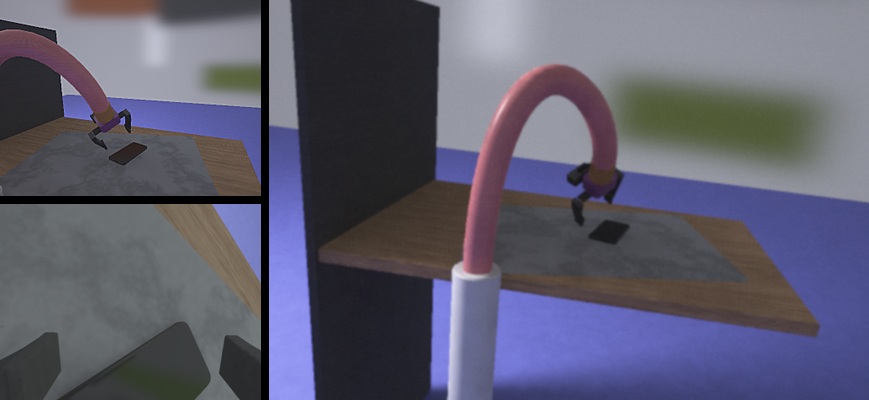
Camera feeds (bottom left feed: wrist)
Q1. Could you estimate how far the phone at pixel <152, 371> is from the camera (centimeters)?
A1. 14.7

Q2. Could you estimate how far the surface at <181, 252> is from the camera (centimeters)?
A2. 20.8

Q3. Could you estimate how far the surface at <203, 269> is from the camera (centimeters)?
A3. 22.1

